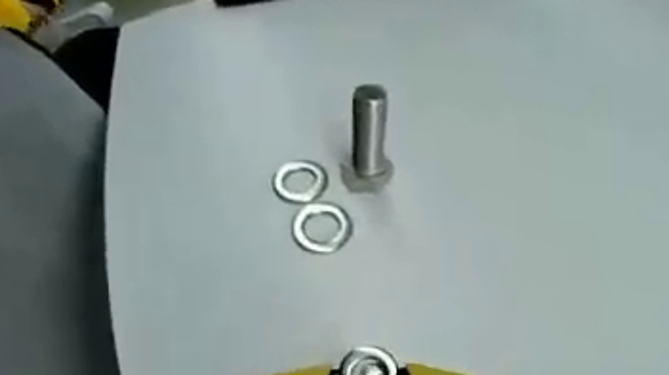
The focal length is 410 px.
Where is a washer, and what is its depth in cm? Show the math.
Pixel: (307, 210)
Edge pixels: (292, 228), (351, 228)
Apparent size = 351 - 292 = 59 px
Physical size ~ 3.5 cm
Depth = focal length * physical size / apparent size = 410 * 3.5 / 59 = 24.3 cm
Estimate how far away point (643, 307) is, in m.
0.196
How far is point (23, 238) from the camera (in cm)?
19.7
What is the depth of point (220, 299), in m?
0.209
